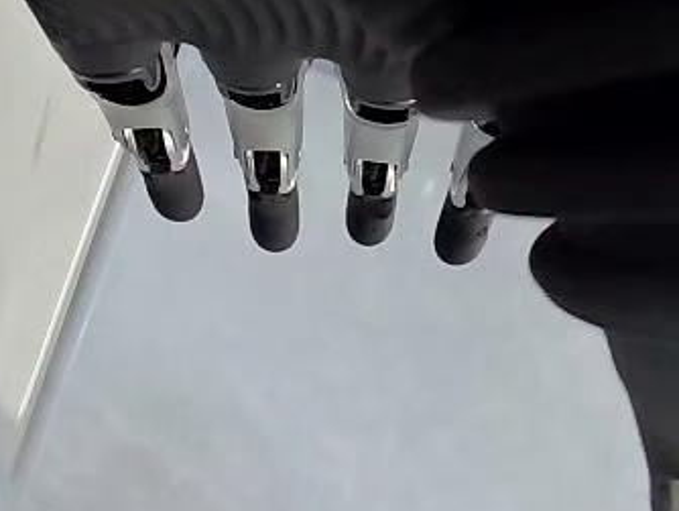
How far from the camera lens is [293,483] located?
50.5cm

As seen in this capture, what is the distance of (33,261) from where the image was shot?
51.1 centimetres

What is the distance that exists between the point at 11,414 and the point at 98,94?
43.3cm

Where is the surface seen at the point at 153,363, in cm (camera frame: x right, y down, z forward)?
(-15.5, 9.2, 52.7)

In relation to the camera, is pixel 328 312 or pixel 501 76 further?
pixel 328 312

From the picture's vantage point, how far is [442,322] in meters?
0.650

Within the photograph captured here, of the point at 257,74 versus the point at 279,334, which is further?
the point at 279,334

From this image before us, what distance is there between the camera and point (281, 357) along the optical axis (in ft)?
1.865

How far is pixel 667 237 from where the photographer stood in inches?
2.30

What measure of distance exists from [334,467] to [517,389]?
0.230 meters

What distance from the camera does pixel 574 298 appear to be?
0.230 ft

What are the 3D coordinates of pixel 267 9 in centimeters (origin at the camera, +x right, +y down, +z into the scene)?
(-0.8, -2.7, 7.6)

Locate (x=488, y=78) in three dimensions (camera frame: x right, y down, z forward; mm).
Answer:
(14, -16, 58)

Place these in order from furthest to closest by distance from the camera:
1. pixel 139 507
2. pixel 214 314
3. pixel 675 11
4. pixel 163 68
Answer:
pixel 214 314 → pixel 139 507 → pixel 163 68 → pixel 675 11

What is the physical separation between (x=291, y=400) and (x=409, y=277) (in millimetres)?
202

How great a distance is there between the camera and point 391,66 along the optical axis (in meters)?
0.073

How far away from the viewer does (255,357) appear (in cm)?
56.0

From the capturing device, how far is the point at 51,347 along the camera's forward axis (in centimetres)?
51.1

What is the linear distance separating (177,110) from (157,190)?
0.103 ft

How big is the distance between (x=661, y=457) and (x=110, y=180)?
601mm

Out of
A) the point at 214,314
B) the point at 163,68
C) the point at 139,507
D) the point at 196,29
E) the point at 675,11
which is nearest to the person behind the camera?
the point at 675,11

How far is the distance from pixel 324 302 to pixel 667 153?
1.871 ft

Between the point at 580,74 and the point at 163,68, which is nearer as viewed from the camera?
the point at 580,74
